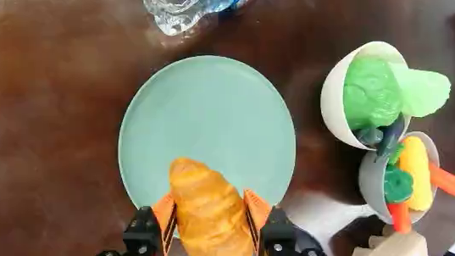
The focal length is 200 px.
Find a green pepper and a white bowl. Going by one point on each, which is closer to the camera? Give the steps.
Green pepper: at (398, 186), depth ≈ 32.9 cm
White bowl: at (335, 108), depth ≈ 29.5 cm
Compare the depths: 29.5 < 32.9
Closer to the camera: white bowl
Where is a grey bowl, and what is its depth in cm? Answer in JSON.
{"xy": [371, 186], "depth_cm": 34.5}
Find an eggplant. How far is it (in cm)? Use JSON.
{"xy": [391, 135], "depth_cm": 29.9}
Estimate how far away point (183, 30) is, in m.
0.243
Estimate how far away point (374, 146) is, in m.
0.308
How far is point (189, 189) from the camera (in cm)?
16.0
